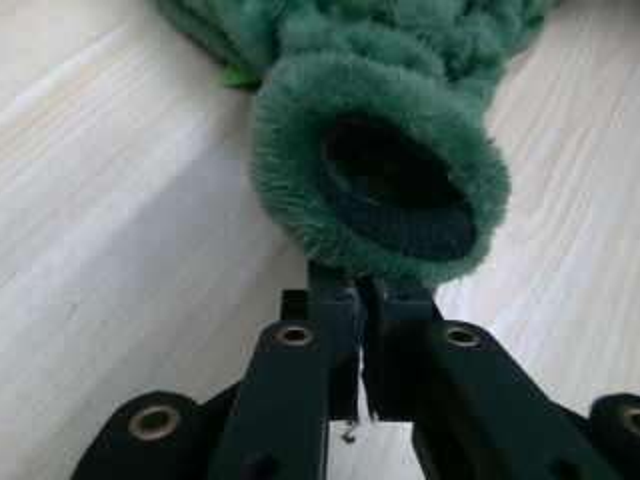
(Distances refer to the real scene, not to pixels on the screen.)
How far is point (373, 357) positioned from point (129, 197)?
0.09m

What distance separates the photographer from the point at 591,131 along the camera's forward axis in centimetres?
19.6

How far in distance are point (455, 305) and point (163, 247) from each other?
9.6 cm

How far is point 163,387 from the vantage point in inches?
4.51

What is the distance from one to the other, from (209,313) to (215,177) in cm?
4.4

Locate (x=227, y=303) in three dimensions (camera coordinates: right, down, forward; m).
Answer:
(-0.027, 0.018, 0.127)

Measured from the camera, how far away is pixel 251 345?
0.408ft

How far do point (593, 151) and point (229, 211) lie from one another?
16.1cm

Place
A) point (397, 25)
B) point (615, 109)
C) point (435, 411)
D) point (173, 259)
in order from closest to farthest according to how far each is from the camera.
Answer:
point (435, 411) < point (173, 259) < point (397, 25) < point (615, 109)

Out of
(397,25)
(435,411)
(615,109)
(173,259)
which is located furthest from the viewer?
(615,109)

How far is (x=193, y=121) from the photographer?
0.14 metres

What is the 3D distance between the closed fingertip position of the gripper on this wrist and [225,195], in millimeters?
50

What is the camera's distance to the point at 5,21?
0.14 meters

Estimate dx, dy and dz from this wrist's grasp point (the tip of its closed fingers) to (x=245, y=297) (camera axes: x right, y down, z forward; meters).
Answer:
(-0.030, 0.009, 0.015)

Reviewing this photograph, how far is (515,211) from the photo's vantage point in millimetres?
168

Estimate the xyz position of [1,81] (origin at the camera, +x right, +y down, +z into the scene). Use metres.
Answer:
(-0.099, -0.049, 0.132)

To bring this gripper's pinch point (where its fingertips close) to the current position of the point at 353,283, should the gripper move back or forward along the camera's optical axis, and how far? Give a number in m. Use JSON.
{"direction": "back", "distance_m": 0.024}

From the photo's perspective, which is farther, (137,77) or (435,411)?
(137,77)

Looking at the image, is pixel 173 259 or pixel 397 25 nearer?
pixel 173 259

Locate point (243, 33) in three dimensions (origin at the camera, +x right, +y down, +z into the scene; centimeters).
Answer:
(-2.6, -6.8, 14.3)

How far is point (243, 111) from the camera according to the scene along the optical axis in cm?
15.2

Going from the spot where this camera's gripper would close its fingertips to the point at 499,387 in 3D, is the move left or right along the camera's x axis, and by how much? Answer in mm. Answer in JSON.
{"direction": "right", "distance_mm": 18}

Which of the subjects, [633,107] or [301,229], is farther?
[633,107]

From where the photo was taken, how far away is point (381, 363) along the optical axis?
0.263ft

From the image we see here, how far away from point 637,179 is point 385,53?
0.434 feet

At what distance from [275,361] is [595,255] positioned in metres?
0.15

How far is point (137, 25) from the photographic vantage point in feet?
0.50
